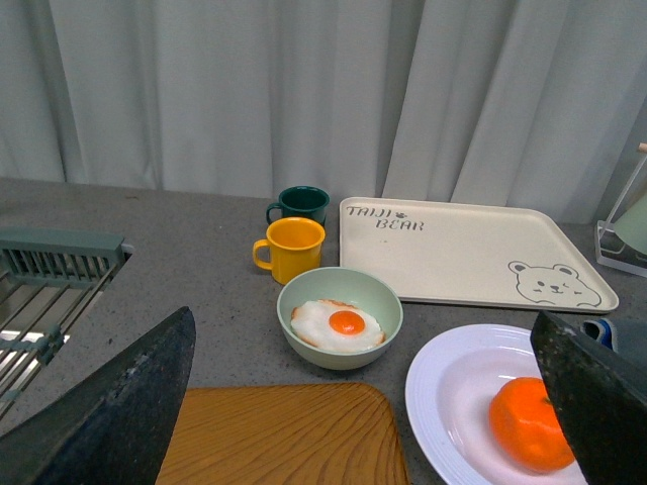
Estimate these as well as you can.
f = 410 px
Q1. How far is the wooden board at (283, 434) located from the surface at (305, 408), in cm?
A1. Approximately 3.4 centimeters.

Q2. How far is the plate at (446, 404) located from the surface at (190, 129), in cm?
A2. Approximately 58.5 centimeters.

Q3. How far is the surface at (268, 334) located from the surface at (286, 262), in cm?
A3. Approximately 9.8 centimeters.

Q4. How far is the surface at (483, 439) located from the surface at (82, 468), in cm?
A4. Approximately 39.0 centimeters.

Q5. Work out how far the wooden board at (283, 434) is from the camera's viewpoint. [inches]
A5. Roughly 14.0 inches.

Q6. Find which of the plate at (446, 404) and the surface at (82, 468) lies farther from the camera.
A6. Farther: the plate at (446, 404)

